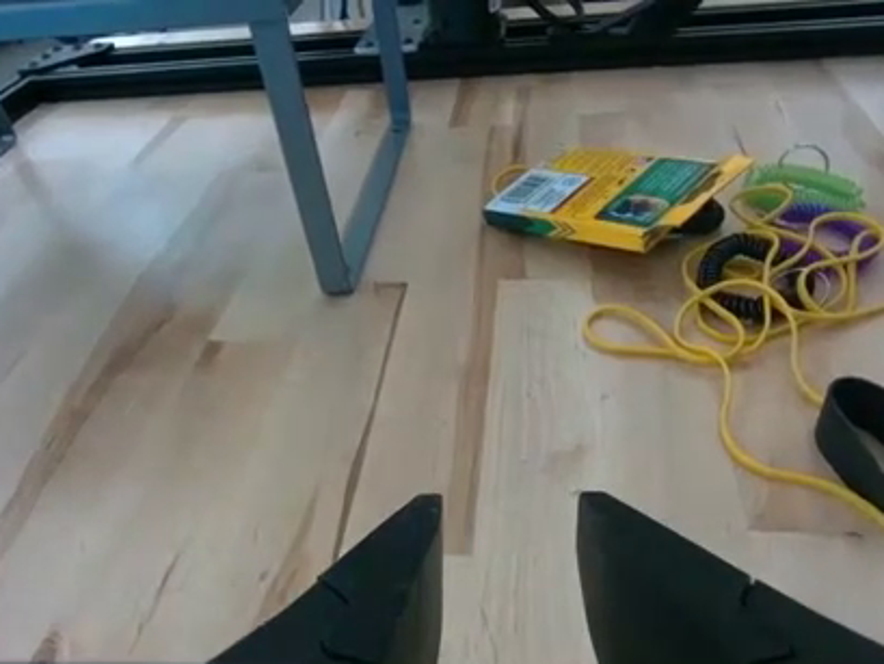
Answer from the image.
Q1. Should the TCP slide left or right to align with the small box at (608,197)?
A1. Right.

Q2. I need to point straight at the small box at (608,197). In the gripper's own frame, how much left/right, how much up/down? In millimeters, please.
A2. 66 millimeters right, then 30 millimeters up.

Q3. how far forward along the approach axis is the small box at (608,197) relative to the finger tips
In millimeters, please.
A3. 253 millimeters.

